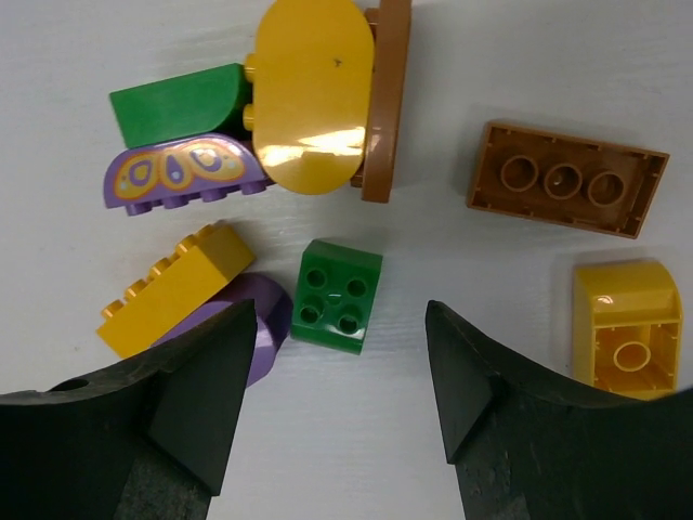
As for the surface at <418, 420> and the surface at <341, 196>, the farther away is the surface at <418, 420>.
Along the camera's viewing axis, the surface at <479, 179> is 154 millimeters out.
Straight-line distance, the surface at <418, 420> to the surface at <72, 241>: 184 millimeters.
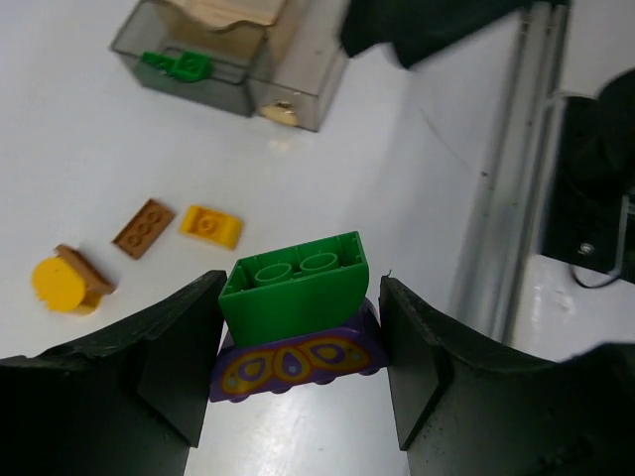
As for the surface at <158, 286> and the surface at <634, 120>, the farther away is the surface at <158, 286>.
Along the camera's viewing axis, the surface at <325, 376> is 130 millimeters out.
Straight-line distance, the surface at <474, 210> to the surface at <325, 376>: 344 millimeters.
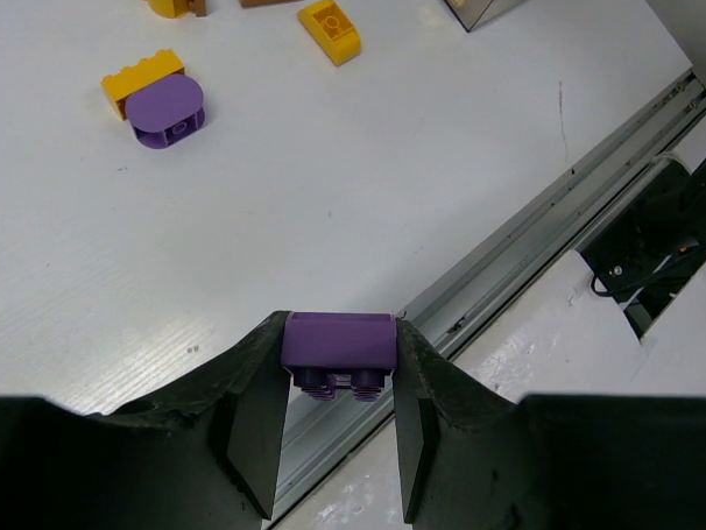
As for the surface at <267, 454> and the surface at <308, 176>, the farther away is the surface at <308, 176>.
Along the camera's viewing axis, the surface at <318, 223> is 414 millimeters out.
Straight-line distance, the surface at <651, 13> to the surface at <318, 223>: 554 millimeters.
